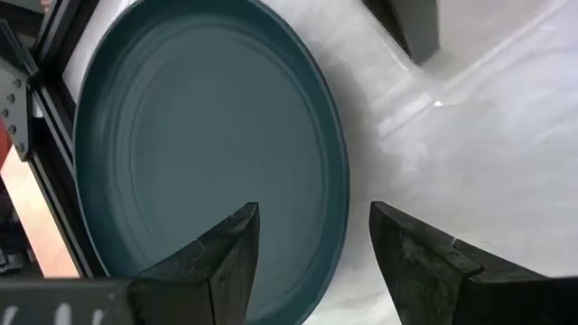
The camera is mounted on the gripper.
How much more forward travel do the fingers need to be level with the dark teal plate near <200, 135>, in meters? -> 0.080 m in the pointing direction.
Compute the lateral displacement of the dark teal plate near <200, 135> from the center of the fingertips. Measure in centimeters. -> My estimate is 6.7 cm left.
